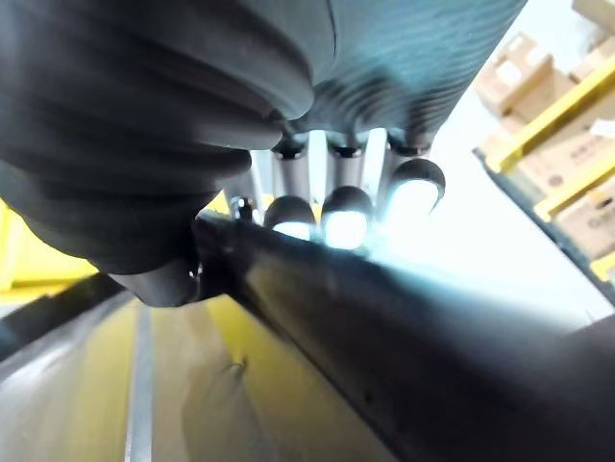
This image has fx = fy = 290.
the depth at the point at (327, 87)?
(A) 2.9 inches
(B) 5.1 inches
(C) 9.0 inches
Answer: (A)
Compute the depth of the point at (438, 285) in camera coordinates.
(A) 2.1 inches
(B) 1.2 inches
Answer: (A)
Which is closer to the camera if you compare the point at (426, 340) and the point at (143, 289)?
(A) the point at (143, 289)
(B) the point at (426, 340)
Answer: (B)
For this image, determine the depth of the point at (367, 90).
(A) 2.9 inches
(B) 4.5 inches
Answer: (A)
